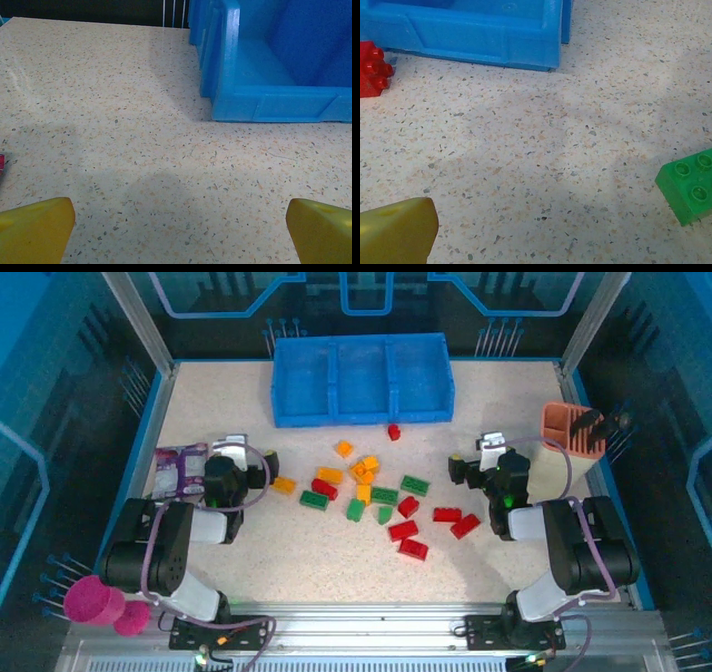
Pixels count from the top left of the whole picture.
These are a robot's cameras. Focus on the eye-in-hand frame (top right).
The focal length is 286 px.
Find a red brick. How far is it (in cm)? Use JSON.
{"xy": [365, 69], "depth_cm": 20.8}
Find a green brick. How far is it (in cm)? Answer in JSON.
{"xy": [707, 182], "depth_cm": 16.3}
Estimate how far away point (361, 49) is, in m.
0.21
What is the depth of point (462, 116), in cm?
21.3
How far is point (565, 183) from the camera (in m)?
0.18
